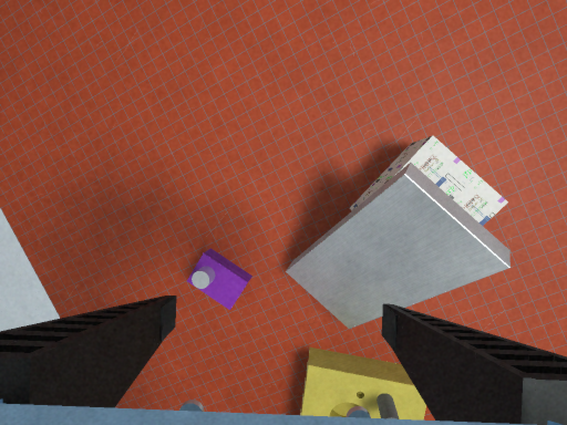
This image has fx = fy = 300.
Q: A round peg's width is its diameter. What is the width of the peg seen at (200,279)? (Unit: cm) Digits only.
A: 2.3
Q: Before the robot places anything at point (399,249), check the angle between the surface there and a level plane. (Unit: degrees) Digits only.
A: 37
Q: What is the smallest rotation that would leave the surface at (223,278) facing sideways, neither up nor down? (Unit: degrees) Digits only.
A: 90
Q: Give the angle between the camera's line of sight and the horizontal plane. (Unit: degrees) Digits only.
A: 80
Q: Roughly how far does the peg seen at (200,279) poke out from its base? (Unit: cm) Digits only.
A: 2.0
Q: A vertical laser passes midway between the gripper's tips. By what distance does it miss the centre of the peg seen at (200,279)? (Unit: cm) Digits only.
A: 14.1
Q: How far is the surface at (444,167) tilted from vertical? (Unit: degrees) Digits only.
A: 90
